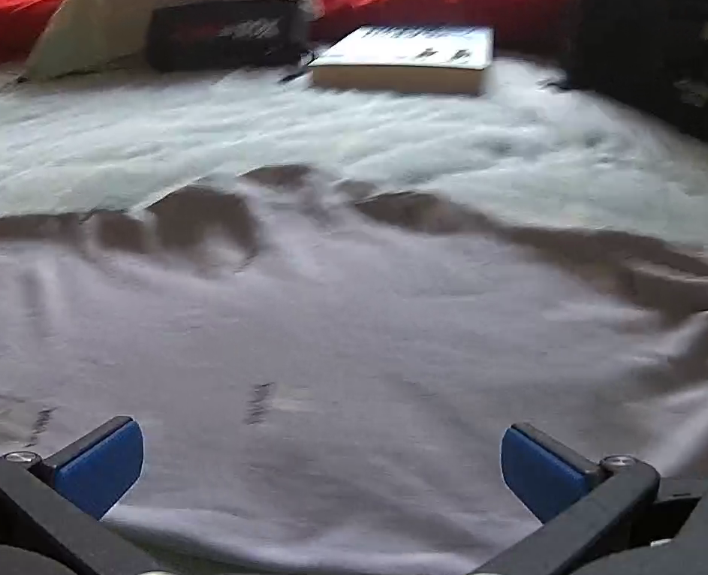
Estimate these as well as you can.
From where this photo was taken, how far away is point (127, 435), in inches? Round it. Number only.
5
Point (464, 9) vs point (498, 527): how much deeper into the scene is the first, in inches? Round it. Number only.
23
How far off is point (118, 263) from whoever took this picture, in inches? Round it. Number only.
10
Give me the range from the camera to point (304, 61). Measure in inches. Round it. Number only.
25
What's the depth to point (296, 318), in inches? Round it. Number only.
9
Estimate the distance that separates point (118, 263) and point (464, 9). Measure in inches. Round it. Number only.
26
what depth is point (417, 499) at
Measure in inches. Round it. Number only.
6
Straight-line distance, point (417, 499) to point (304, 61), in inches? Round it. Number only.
23
